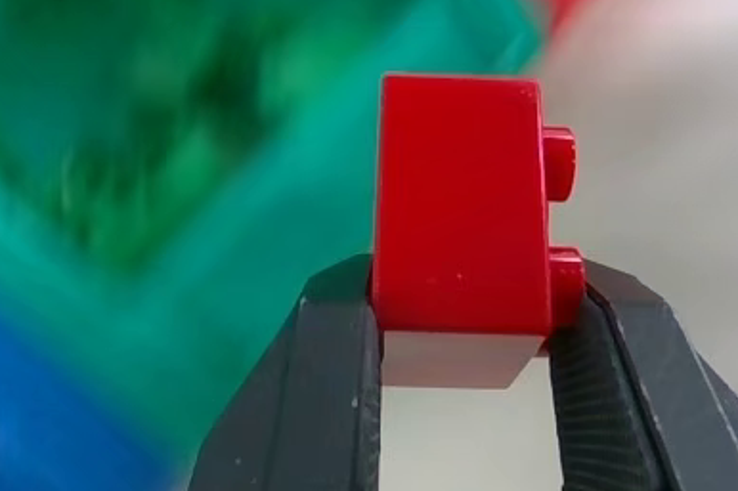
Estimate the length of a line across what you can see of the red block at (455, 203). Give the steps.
True span ≈ 1.9 cm
Edges: (378, 200), (546, 208)
Apparent span = √((546 - 378)² + (208 - 200)²) = 168 px
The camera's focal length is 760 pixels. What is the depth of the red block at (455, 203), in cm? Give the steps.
Distance = focal length × true span / apparent span = 760 × 1.9 / 168 = 8.6 cm
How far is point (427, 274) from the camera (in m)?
0.082
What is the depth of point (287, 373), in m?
0.070
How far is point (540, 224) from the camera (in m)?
0.084
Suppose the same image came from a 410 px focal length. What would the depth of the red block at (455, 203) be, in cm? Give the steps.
Distance = focal length × true span / apparent span = 410 × 1.9 / 168 = 4.6 cm
